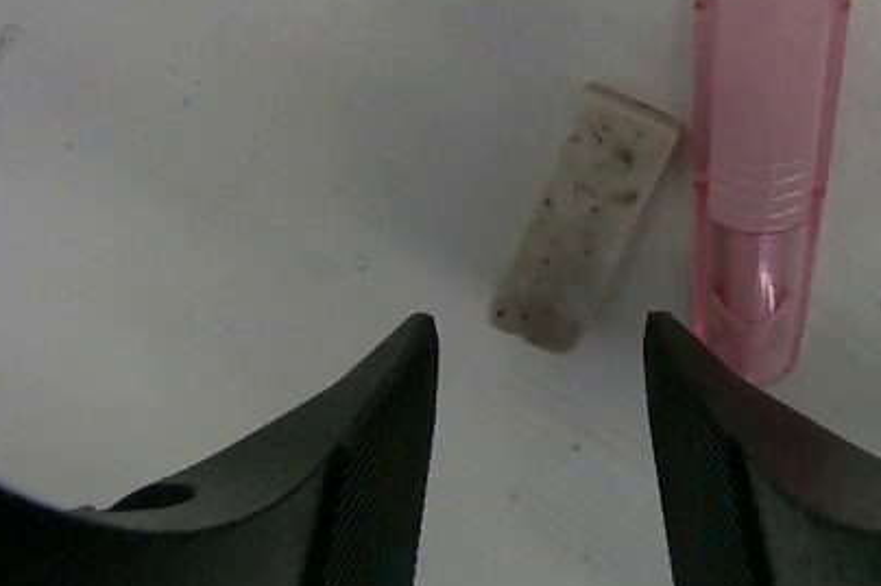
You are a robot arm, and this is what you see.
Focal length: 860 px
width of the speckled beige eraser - 2 cm
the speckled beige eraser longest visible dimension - 5 cm
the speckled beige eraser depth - 16 cm
